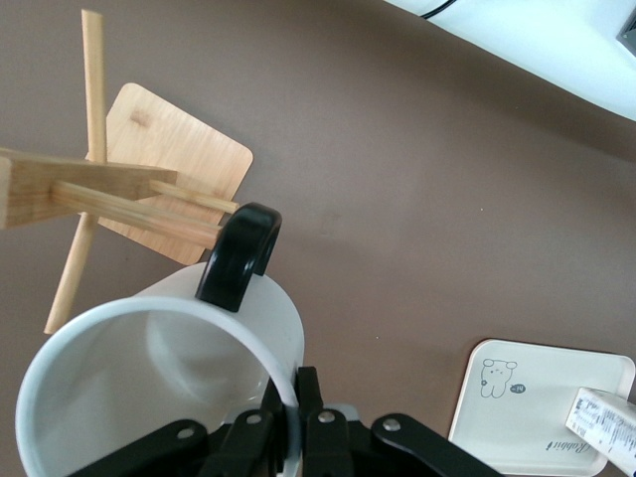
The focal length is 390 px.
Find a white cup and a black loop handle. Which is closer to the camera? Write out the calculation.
White cup: at (149, 360), depth ≈ 20.0 cm
Black loop handle: at (245, 240), depth ≈ 13.2 cm
Depths: 13.2 < 20.0
Closer: black loop handle
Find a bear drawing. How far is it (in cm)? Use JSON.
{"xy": [498, 372], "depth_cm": 58.7}
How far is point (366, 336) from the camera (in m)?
0.536
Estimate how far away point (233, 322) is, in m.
0.127
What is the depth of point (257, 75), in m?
0.453
